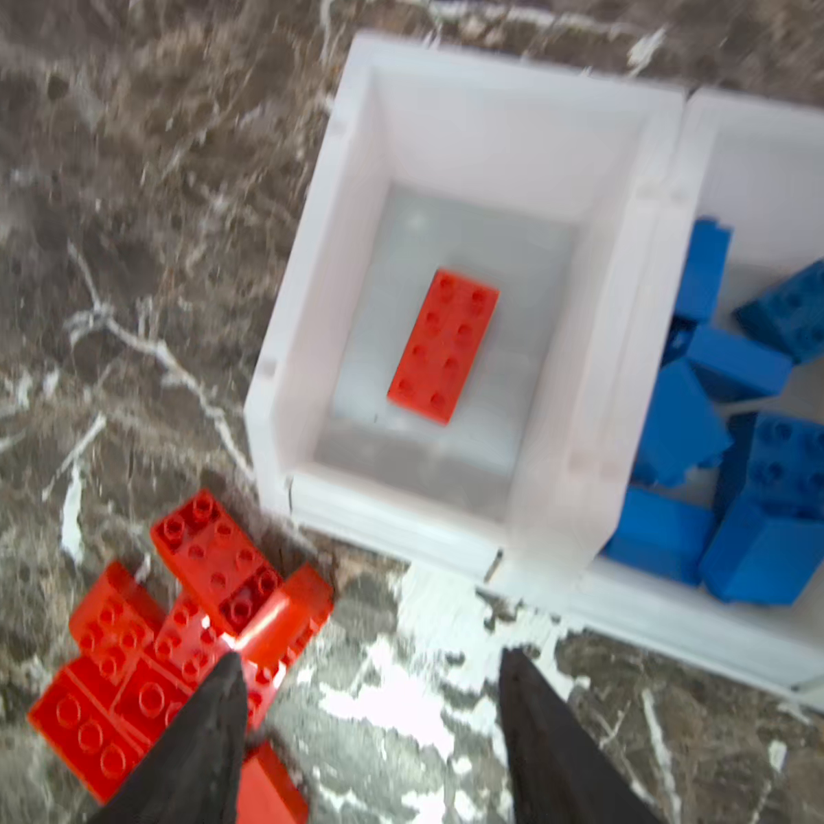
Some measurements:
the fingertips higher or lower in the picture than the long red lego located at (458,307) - Lower.
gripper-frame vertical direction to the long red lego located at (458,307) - Up.
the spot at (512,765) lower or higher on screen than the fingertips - Lower.
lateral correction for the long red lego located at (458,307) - Right.
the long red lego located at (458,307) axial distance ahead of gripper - 15.3 cm.
